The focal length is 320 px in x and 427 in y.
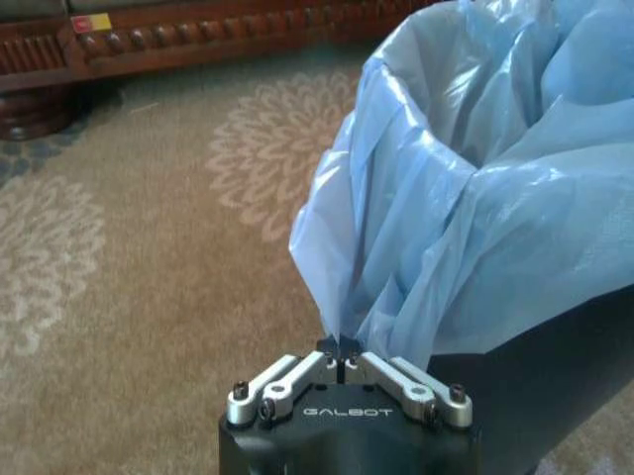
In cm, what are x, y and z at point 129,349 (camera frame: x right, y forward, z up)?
(-23.3, 38.7, -9.9)

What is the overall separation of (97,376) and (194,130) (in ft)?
1.31

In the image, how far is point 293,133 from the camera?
0.64m

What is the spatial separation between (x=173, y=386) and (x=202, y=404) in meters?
0.04

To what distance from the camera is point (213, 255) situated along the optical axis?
47.0cm

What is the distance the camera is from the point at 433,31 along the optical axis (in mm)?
239

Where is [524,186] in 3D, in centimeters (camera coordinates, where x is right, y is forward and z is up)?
(8.6, 13.7, 1.7)

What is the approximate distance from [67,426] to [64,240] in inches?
9.27

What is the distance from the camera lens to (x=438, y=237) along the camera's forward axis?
0.511 ft

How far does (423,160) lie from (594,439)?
351 mm

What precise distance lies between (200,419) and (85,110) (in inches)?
24.43

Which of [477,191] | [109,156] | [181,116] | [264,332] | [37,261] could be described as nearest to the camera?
[477,191]

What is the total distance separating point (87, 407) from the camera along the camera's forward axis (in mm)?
348

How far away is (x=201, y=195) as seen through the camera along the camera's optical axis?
1.778 ft

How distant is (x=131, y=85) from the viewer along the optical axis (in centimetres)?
74.8

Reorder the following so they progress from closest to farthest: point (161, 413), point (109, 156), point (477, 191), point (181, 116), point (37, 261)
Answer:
point (477, 191), point (161, 413), point (37, 261), point (109, 156), point (181, 116)

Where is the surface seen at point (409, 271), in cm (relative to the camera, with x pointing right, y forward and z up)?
(4.6, 17.3, -1.3)

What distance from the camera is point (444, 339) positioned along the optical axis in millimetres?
172

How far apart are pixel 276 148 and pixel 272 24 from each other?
0.19 meters

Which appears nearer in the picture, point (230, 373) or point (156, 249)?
point (230, 373)

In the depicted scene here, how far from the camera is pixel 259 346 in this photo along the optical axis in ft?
1.29

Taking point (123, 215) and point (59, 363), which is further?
point (123, 215)

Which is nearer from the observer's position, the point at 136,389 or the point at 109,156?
the point at 136,389
